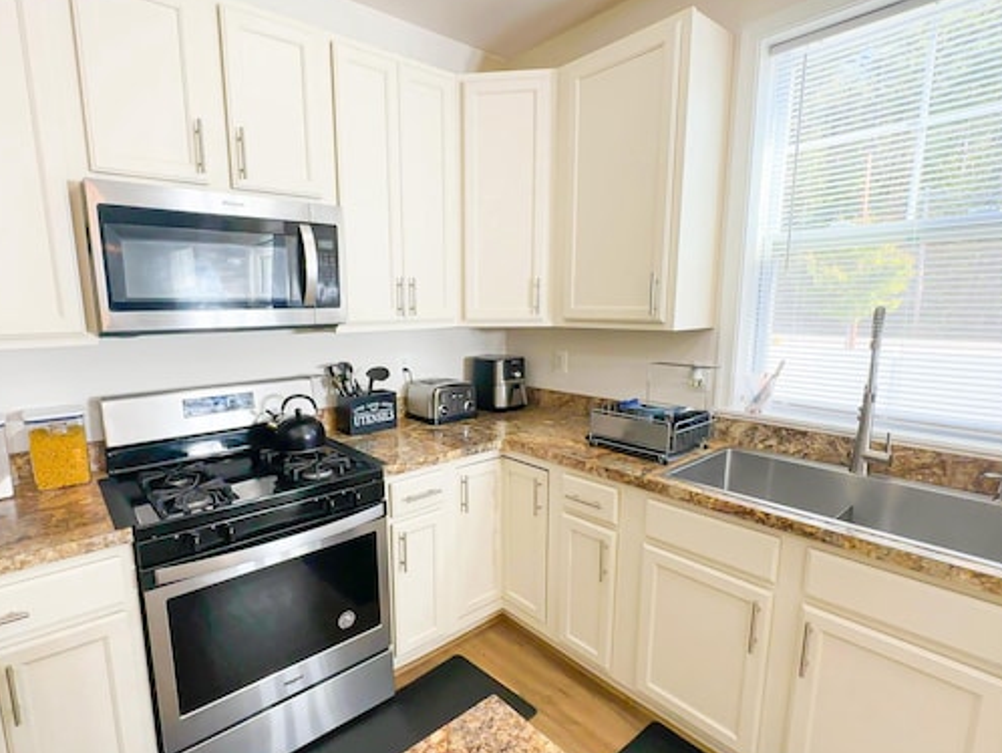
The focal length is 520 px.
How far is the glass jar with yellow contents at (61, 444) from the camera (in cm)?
164.9
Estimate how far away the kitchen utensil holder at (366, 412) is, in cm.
231.6
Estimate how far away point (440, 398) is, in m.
2.480
